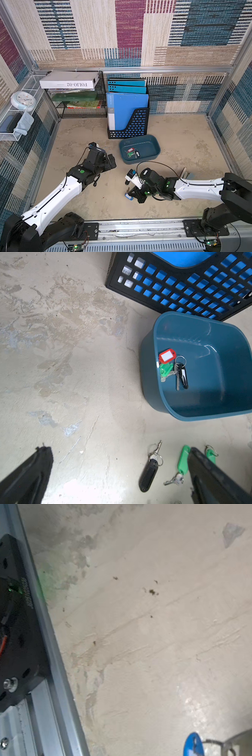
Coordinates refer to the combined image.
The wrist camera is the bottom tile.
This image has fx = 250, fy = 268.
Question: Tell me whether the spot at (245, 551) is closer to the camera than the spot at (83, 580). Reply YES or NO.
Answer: YES

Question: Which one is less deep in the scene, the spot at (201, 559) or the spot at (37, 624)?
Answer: I'd say the spot at (201, 559).

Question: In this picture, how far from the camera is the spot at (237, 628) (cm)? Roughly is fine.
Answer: About 15 centimeters.

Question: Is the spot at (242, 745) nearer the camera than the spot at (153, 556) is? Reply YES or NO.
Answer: YES

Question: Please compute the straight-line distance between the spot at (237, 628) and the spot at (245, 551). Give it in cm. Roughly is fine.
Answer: I get 5 centimeters.

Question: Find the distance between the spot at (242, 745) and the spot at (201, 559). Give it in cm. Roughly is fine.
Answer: The distance is about 12 centimeters.

